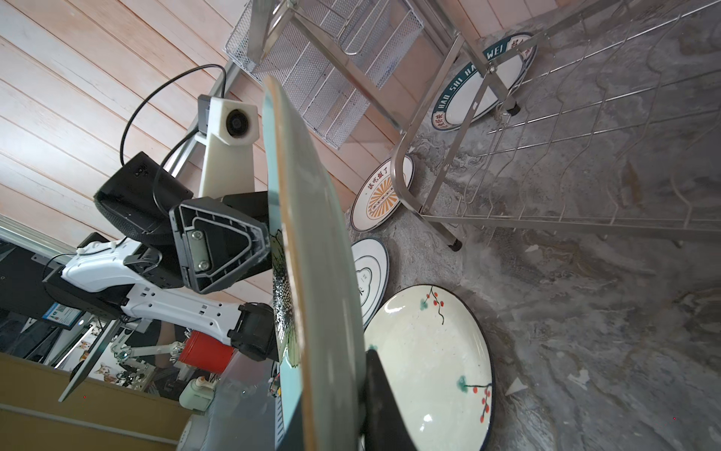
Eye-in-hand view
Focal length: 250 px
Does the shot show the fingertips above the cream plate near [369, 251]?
No.
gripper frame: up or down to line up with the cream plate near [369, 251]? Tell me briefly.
Go down.
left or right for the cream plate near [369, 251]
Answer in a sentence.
Compared with the jaws, the cream plate near [369, 251] is off to the right.
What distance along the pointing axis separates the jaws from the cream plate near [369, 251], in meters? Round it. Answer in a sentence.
Counting only the direction the gripper points, the cream plate near [369, 251] is ahead of the jaw tips by 0.38 meters.
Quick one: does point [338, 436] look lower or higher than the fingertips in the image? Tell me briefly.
Point [338, 436] is lower in the image.
